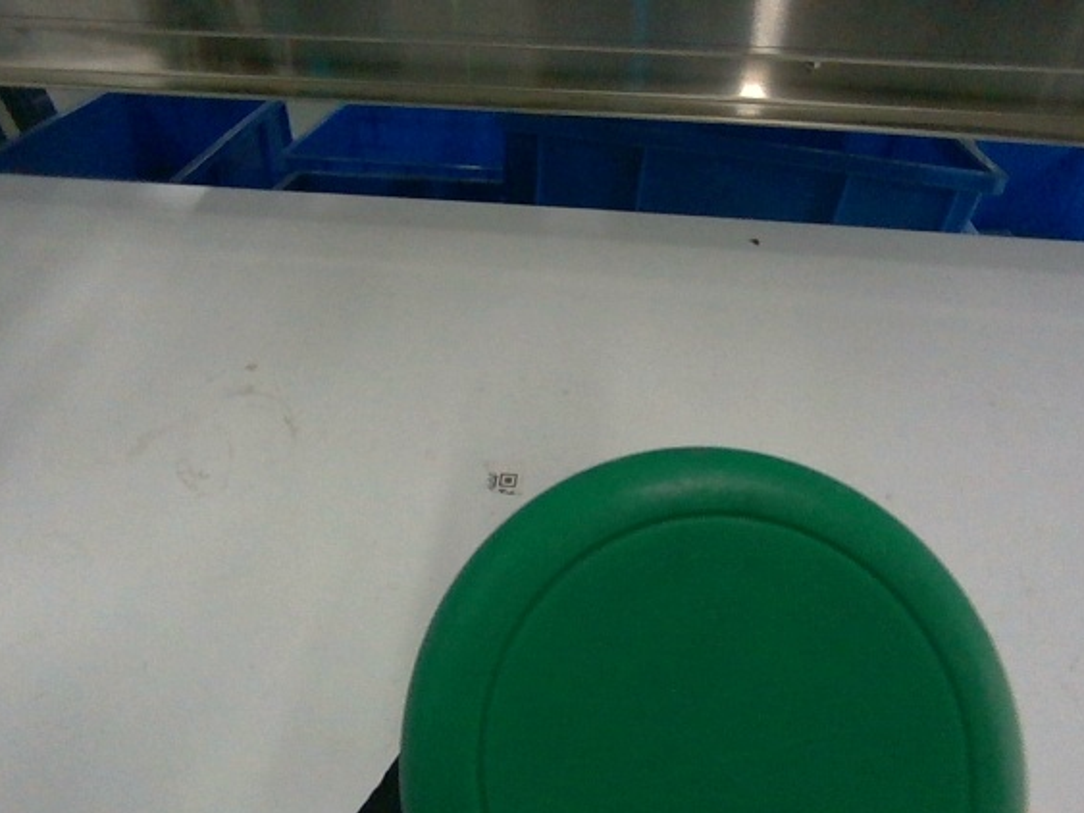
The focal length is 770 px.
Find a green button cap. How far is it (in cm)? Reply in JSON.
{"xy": [711, 698], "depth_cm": 6.8}
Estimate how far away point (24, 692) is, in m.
0.30
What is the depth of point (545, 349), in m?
0.42
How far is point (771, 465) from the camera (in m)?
0.07
